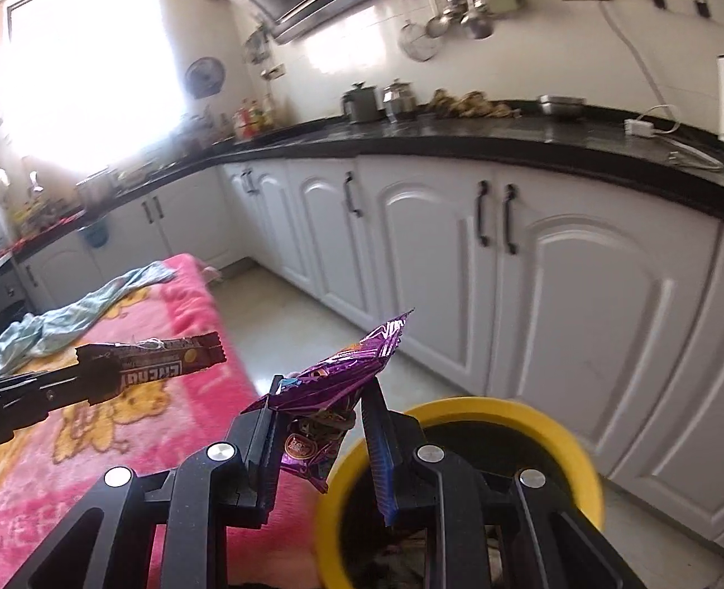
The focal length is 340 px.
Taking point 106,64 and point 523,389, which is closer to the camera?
point 523,389

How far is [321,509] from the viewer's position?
10.60 inches

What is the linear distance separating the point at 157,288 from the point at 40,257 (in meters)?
1.332

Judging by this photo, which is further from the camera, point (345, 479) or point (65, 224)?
point (65, 224)

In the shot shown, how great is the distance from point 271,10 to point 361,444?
6.342 feet

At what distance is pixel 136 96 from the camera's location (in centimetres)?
160.6

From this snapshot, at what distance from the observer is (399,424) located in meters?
0.094

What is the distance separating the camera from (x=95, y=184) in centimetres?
131.2

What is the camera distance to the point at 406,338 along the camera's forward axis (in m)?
1.006

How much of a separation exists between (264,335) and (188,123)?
158.0 cm

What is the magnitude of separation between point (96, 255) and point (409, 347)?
1.590 metres

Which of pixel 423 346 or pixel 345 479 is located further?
pixel 423 346

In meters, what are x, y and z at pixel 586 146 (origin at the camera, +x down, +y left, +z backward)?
(-0.204, -0.317, -0.367)

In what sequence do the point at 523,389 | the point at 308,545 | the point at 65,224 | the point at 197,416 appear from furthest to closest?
the point at 65,224, the point at 523,389, the point at 197,416, the point at 308,545

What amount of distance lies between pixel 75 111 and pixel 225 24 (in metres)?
1.230

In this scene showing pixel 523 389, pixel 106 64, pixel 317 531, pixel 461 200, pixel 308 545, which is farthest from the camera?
pixel 106 64

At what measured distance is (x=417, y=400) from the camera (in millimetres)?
989

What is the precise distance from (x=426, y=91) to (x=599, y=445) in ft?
4.095

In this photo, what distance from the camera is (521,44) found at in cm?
74.9

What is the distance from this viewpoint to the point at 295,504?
23.9cm

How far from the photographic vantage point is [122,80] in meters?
1.500

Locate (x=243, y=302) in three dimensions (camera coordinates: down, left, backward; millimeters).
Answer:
(37, 605, -1686)

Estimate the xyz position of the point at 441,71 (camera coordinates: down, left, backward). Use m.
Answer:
(-0.802, -0.309, -1.026)
